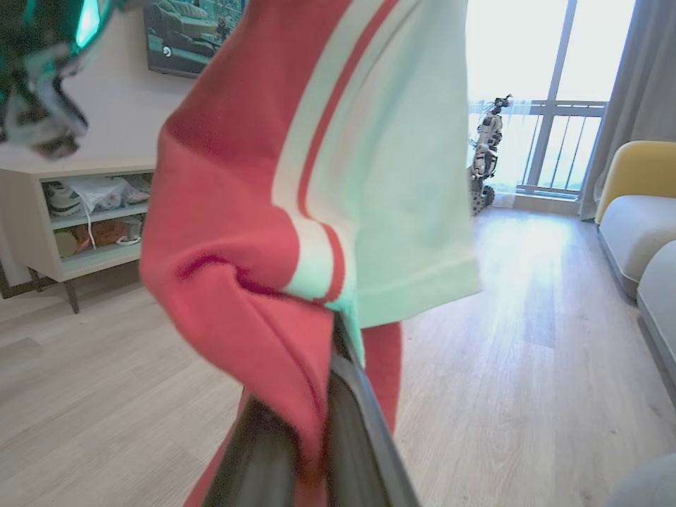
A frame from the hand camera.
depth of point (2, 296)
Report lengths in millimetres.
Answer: 1269 mm or so.
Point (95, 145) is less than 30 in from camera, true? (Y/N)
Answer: N
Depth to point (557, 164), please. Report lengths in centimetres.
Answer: Depth: 326.4 cm.
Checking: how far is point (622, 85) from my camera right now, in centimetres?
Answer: Around 278.3 cm.
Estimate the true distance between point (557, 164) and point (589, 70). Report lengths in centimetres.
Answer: Looks like 77.1 cm.
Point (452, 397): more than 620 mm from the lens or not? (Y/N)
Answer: Y
